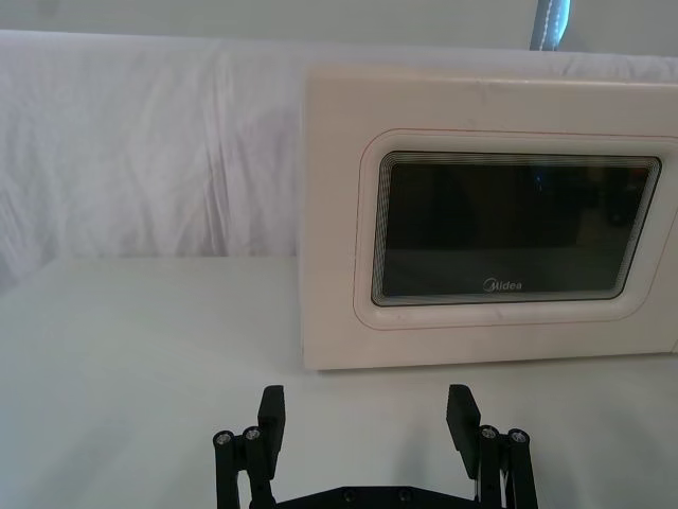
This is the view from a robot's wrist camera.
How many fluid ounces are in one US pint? 16 fluid ounces
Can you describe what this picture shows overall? A pale microwave with a dark window sits toward the right on a plain white surface. White cloth hangs behind it, and the two black fingers of a gripper reach in from the bottom edge.
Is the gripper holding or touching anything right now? No, its fingers are open with nothing between them.
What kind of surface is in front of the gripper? A smooth, plain white surface
Depth to the door @ (510, 228), please. In centimetres, please. Answer in JSON. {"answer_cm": 33.6}
